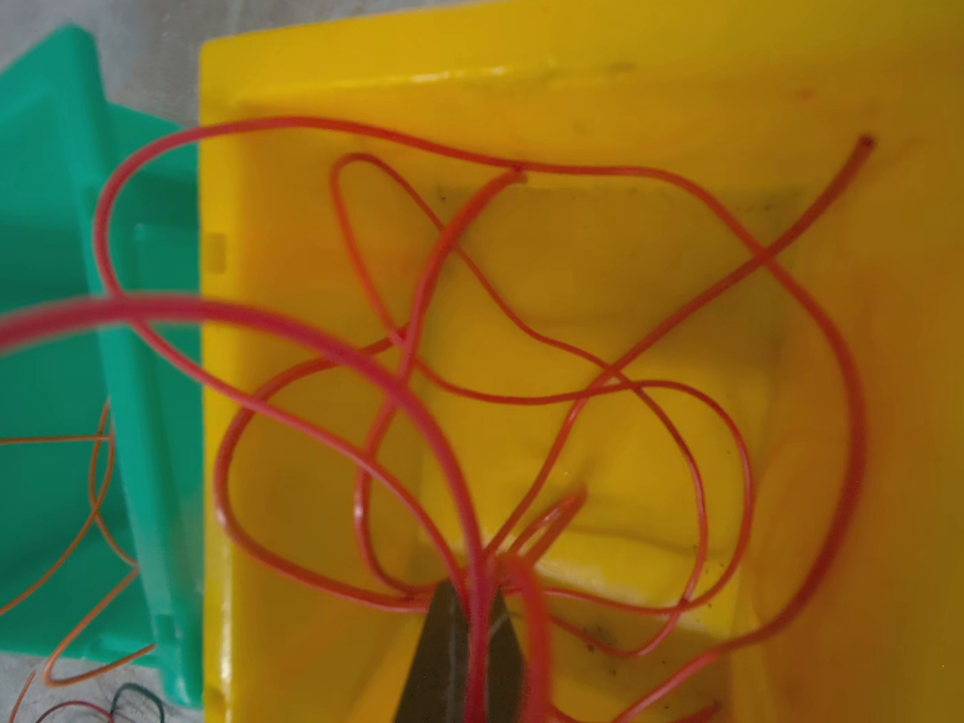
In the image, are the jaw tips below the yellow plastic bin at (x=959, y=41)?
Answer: Yes.
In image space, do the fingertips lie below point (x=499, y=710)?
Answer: No.
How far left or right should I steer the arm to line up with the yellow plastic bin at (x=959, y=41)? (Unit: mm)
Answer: 48 millimeters to the right, approximately.
